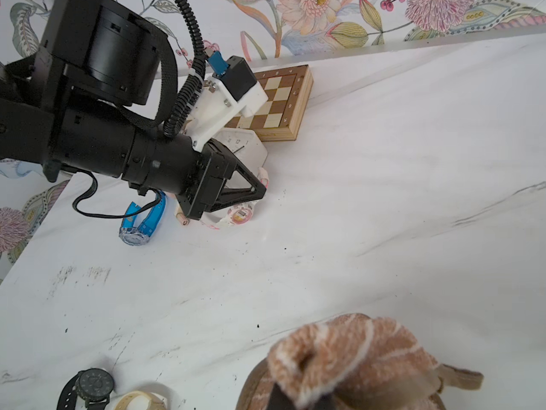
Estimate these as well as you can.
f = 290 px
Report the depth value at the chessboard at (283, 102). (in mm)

Estimated at 444 millimeters.

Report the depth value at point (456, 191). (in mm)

Somewhere near 296 millimeters.

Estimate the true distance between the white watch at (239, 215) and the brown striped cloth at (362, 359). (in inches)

12.1 inches

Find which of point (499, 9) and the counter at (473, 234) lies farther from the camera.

It's point (499, 9).

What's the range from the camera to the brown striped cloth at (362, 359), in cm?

I'd say 8.6 centimeters.

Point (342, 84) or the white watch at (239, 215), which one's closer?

The white watch at (239, 215) is closer.

